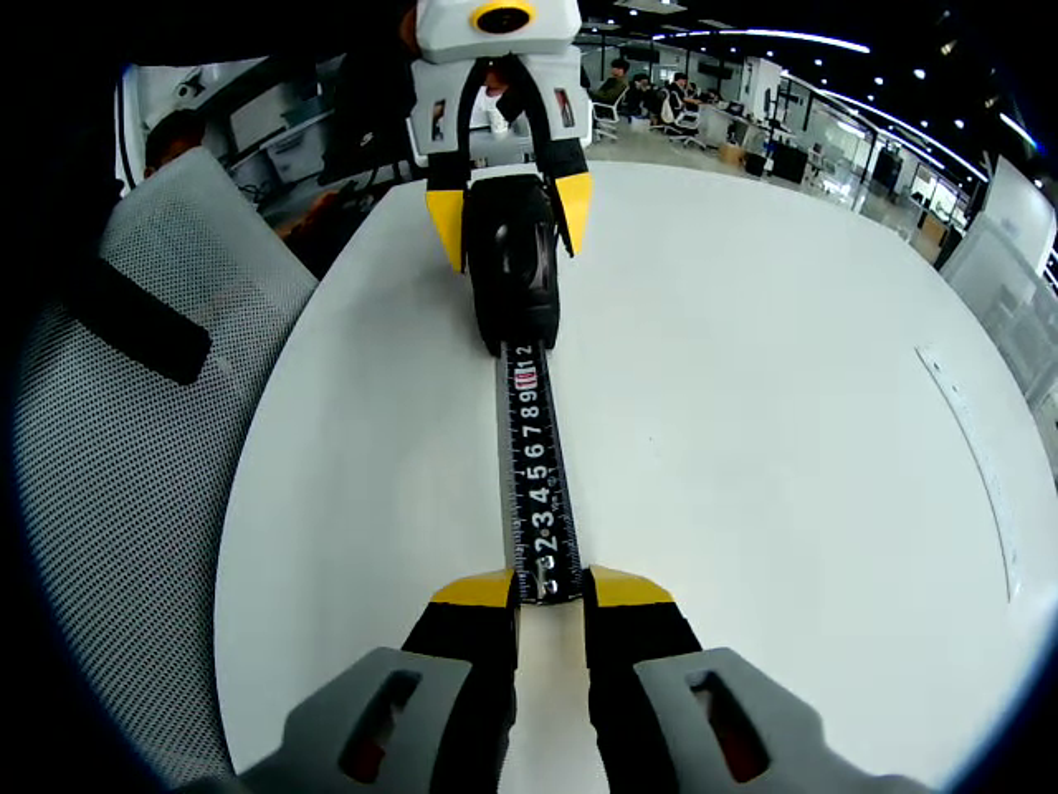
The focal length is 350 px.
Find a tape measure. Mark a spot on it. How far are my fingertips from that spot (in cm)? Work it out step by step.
Where the fingertips would meet: pixel (552, 566), depth ≈ 12.5 cm
Tape measure: pixel (538, 495), depth ≈ 13.2 cm
Ahead = object depth − fingertip depth = 13.2 − 12.5 = 0.7 cm
Right of the fingertips ≈ -0.5 cm
Down from the fingertips ≈ -2.7 cm
Straight-line distance = √(ahead² + right² + down²) = √(0.7² + (-0.5)² + (-2.7)²) = 2.8 cm
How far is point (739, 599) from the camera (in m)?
0.113
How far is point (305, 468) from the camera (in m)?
0.156
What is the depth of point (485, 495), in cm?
14.8
